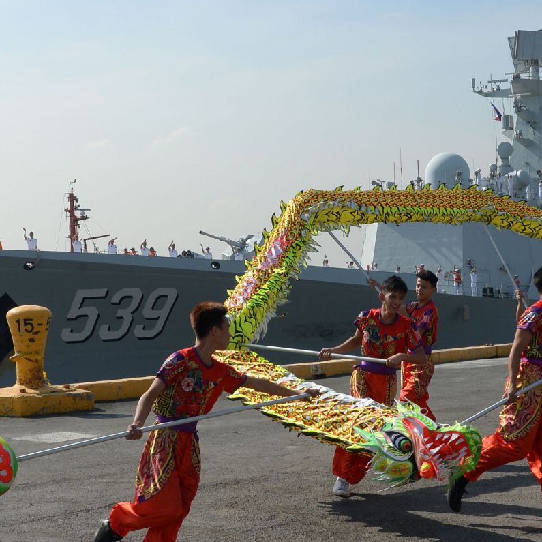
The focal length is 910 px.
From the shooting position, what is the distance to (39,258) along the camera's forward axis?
1807cm

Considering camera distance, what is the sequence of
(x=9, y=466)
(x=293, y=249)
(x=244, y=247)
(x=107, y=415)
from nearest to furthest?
1. (x=9, y=466)
2. (x=293, y=249)
3. (x=107, y=415)
4. (x=244, y=247)

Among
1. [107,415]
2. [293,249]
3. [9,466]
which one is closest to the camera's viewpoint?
[9,466]

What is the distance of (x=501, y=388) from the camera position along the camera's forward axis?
12548 millimetres

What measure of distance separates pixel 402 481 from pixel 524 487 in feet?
6.74

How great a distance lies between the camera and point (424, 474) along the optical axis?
4.79 meters

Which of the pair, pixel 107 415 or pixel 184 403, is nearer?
pixel 184 403

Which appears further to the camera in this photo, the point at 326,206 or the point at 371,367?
the point at 326,206

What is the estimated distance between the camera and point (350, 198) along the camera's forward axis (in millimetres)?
7952

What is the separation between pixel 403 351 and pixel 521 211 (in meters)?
2.48

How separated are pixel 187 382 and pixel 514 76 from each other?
84.0ft

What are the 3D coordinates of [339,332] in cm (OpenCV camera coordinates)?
(165, 149, 2199)

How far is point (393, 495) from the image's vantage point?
6.39 metres

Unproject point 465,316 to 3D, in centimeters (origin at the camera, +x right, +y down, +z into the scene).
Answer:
(495, 116, 2317)

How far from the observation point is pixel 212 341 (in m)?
4.55

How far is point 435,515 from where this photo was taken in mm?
5788

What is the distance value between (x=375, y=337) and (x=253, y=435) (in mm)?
2732

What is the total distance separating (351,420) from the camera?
551 cm

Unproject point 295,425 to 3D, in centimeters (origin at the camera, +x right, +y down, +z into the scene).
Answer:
(16, 99, 580)

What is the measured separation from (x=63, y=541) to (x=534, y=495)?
3223 millimetres

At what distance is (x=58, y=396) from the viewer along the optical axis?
1067cm

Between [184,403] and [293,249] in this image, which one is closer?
[184,403]

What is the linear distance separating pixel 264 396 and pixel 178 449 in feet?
5.61
